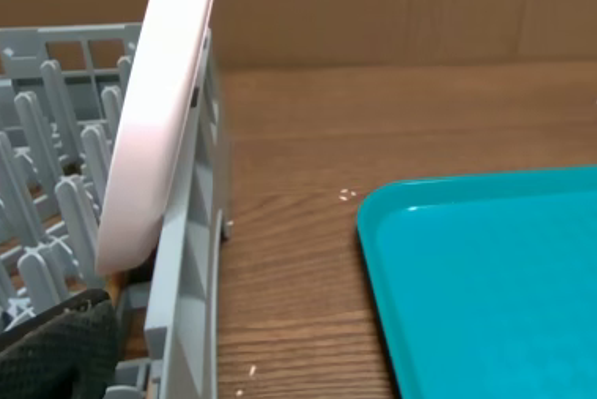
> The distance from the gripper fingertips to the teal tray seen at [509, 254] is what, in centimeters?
27.4 cm.
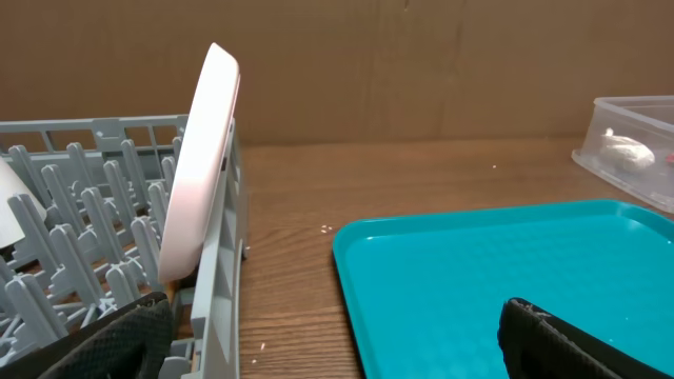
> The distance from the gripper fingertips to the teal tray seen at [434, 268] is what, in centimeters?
27.3 cm.
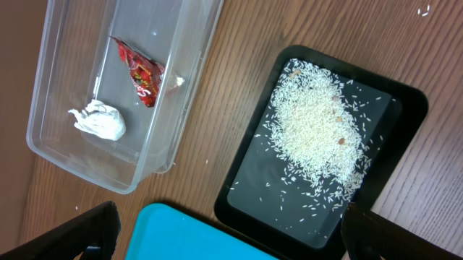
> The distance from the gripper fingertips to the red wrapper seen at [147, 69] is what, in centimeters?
30.4 cm.
